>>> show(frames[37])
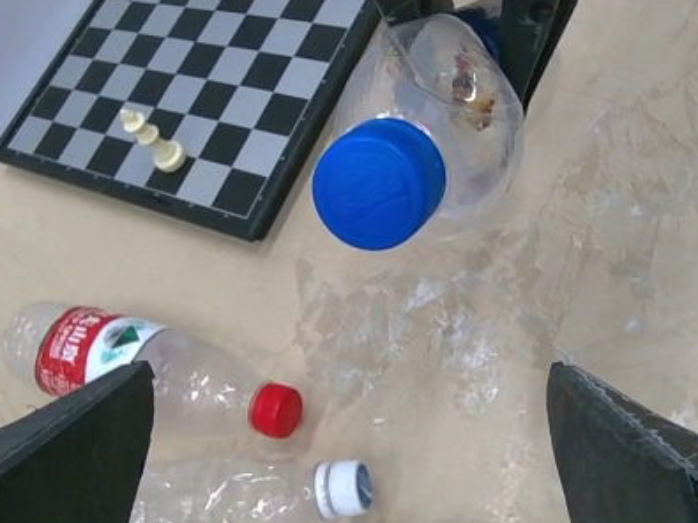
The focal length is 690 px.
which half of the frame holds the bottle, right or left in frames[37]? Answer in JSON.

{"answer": "left"}

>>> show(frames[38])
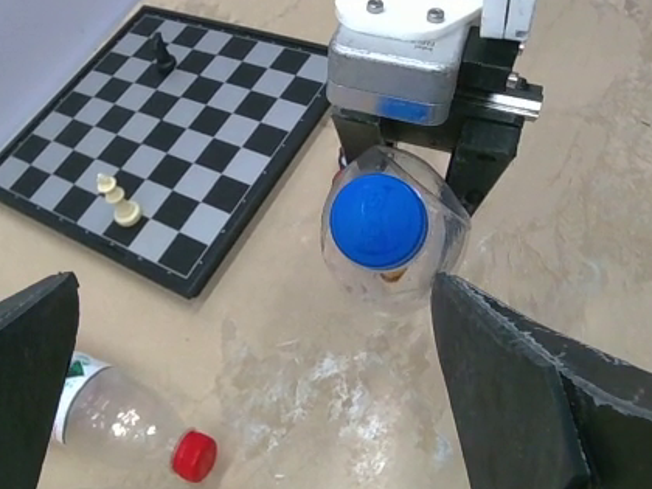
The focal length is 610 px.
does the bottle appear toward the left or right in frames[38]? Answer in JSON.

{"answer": "left"}

